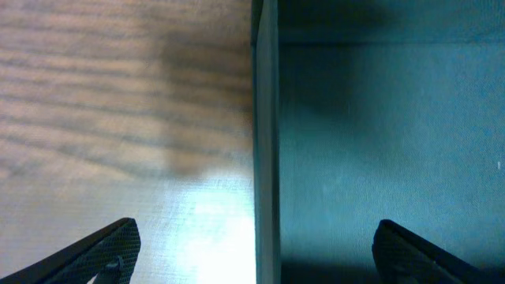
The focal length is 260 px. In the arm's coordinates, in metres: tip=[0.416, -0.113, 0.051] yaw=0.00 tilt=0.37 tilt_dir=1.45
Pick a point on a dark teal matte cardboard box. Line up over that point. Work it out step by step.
Dark teal matte cardboard box: pixel (379, 70)
Where the gripper would land: (247, 189)
Error right in the image ≈ 0.076 m
Error up in the image ≈ 0.071 m
Image right, in the arm's axes = (cos(yaw), sin(yaw)) = (cos(0.00), sin(0.00)) = (1.000, 0.000)
Image up, in the arm's axes = (-sin(yaw), cos(yaw)) = (0.000, 1.000)
Move = error right * image right + error up * image up = 0.076 * (1.000, 0.000) + 0.071 * (0.000, 1.000) = (0.076, 0.071) m
Target = tip + move = (0.416, -0.113) + (0.076, 0.071) = (0.492, -0.042) m
Length of the move = sqrt(0.076^2 + 0.071^2) = 0.104 m
Lined up already (within 0.02 m)? 0.104 >= 0.02, so no
